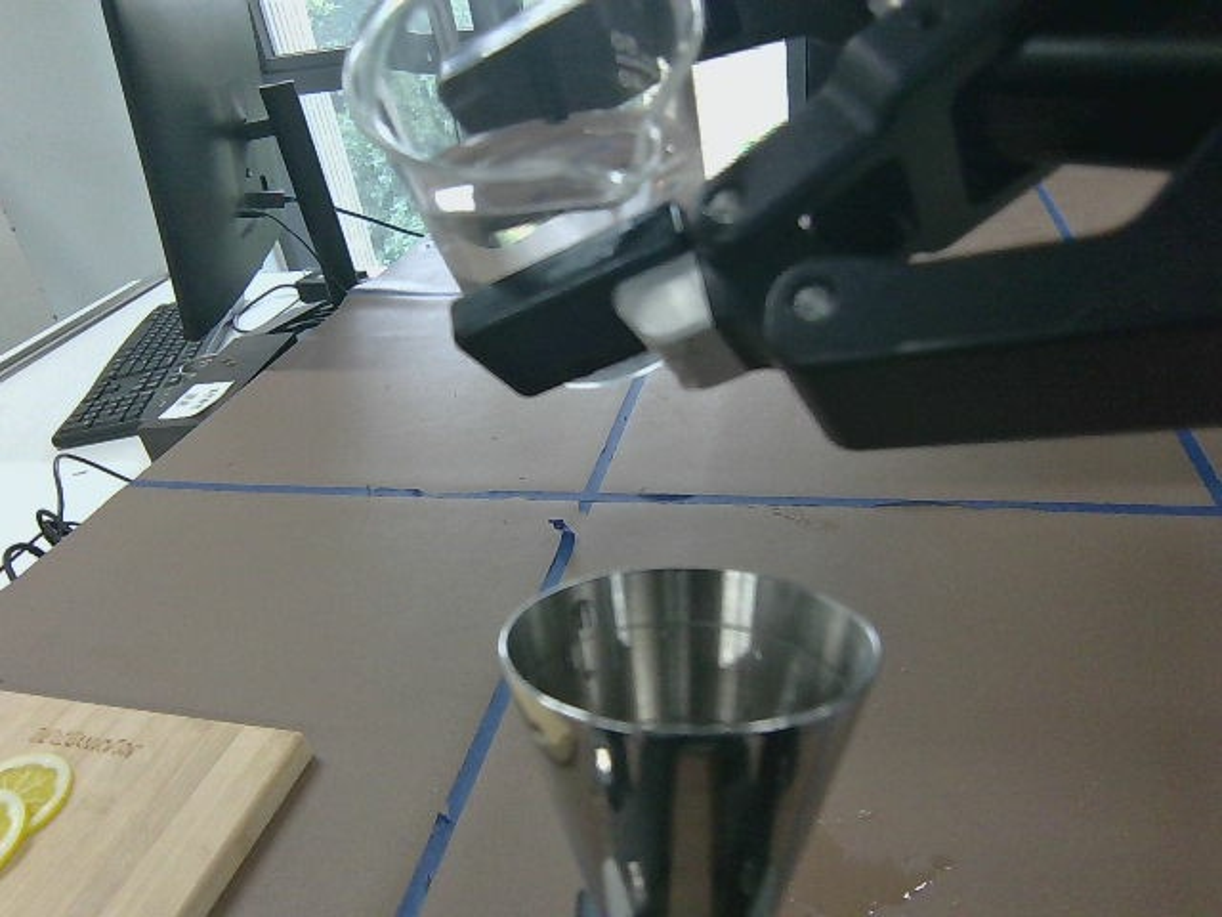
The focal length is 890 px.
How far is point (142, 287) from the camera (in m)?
1.550
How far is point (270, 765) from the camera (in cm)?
43.6
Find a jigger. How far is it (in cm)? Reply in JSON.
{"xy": [707, 746], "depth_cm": 15.8}
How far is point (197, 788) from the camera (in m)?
0.429
